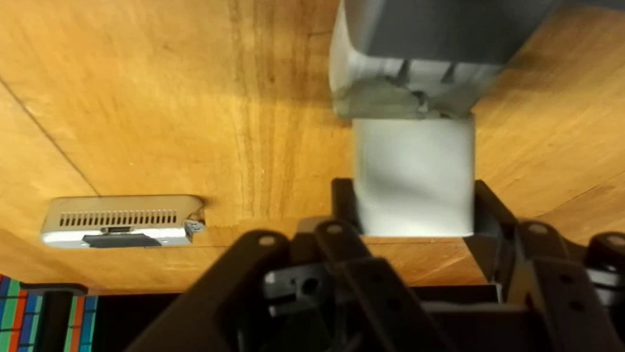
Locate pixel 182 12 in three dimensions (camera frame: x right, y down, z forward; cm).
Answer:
(-3.8, -4.8, 12.9)

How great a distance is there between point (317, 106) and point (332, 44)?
42 mm

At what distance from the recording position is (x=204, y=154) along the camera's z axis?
21.0 cm

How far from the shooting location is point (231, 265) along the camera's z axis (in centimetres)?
10.5

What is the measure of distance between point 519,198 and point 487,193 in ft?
0.509

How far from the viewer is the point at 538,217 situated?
32.4cm

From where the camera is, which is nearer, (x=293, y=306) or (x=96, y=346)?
(x=293, y=306)

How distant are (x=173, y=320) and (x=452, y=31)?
87 mm

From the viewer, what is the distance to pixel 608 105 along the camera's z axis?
18.2cm

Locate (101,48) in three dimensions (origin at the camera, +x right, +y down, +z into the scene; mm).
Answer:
(-68, -41, 141)

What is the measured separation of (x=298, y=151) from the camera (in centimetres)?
21.1

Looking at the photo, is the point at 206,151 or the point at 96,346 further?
the point at 96,346

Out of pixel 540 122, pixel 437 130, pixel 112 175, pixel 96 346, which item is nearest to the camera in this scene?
pixel 437 130

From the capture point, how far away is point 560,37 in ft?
0.471

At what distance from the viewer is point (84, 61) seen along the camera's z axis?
0.147 meters

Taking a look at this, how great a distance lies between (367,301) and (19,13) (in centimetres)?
12.6

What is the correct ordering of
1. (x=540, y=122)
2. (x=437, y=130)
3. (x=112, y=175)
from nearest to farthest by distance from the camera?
(x=437, y=130), (x=540, y=122), (x=112, y=175)

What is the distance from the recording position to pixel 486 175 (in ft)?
0.804

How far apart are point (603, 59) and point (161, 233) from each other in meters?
0.226

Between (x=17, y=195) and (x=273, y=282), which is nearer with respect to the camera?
(x=273, y=282)

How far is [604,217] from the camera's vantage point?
330 mm

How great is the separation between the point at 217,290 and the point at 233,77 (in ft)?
0.285

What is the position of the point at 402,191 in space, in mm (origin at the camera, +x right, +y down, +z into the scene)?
(30, 5, 142)
